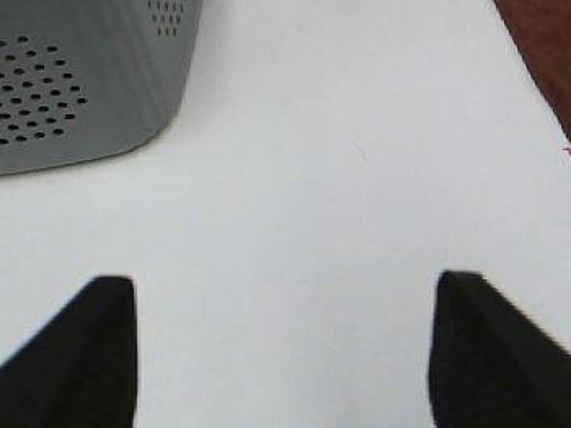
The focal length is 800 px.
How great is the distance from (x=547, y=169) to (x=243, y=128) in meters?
0.17

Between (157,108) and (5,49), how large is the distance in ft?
0.32

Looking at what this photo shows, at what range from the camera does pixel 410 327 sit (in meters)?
0.39

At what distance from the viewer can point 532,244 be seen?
0.40 m

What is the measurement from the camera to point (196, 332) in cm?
40.4

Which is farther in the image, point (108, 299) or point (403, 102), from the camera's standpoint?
point (403, 102)

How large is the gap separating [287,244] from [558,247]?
0.438 ft

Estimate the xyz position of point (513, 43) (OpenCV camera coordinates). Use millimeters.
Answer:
(136, -101, 473)

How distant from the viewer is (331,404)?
374 millimetres

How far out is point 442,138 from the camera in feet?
1.46

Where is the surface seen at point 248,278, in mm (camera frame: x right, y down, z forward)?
(-19, 32, 415)

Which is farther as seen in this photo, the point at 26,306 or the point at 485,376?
the point at 26,306

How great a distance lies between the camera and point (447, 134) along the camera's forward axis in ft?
1.46

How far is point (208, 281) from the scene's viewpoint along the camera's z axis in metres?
0.42

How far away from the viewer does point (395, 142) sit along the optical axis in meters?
0.45

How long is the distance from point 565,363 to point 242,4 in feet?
1.53

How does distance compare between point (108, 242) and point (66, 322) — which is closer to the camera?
point (66, 322)

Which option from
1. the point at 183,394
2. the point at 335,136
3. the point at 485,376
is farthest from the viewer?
the point at 335,136

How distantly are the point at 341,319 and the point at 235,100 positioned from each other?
158 mm

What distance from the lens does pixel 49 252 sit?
1.456 feet

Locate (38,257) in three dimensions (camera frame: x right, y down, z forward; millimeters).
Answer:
(-134, 23, 444)

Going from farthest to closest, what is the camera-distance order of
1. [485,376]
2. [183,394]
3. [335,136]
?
[335,136], [183,394], [485,376]

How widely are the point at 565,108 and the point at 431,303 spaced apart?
0.452 feet
